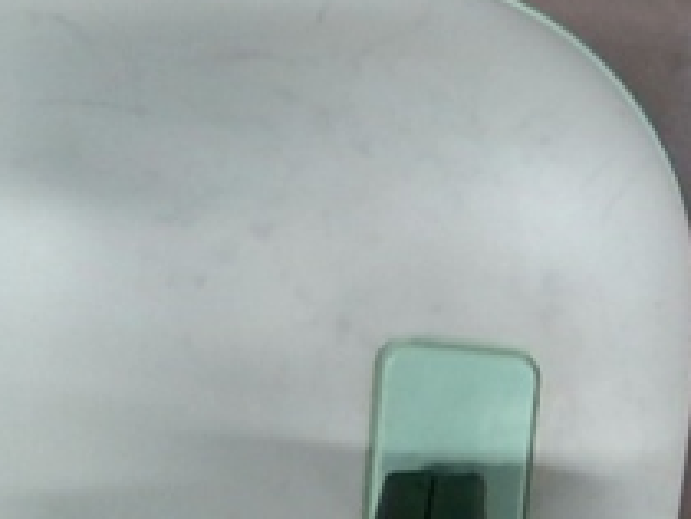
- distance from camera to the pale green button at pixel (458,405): 16.2 cm
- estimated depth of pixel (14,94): 17.4 cm
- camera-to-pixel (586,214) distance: 15.7 cm
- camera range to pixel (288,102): 16.3 cm
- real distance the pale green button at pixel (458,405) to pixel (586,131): 4.8 cm
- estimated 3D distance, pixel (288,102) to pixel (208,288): 3.2 cm
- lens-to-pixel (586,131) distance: 15.8 cm
